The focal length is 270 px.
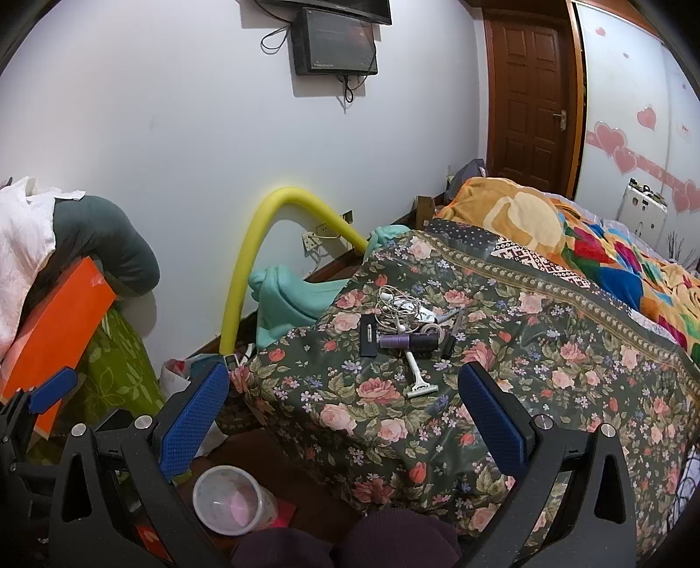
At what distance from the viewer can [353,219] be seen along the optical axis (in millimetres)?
1342

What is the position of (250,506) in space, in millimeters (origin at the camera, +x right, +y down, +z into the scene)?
(-252, 607, 538)

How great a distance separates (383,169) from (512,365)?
1.265 meters

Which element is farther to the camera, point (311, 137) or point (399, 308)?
point (311, 137)

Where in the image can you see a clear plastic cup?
(228, 500)

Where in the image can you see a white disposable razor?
(420, 383)

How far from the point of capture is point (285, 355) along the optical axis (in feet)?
1.339

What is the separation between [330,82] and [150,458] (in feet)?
4.021

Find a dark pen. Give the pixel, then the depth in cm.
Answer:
(453, 339), 39.6 cm

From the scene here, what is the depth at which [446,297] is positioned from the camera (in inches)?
19.51

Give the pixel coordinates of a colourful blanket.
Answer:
[591,249]

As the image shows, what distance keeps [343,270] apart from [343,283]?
412mm

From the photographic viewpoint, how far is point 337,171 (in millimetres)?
1132

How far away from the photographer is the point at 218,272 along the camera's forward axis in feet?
2.983

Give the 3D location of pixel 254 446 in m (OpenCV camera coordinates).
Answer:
(-0.278, 0.504, 0.724)

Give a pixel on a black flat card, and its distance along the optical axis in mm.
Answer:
[369, 335], 408 mm

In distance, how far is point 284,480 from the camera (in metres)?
0.636

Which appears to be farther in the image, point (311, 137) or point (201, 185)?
point (311, 137)

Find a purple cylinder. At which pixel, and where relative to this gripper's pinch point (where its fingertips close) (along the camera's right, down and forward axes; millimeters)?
(407,342), offset (95, 41, 249)

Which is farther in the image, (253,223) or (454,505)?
(253,223)

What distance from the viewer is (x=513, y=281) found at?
0.484 meters

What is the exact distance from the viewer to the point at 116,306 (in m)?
0.632

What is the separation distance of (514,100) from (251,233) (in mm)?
2690
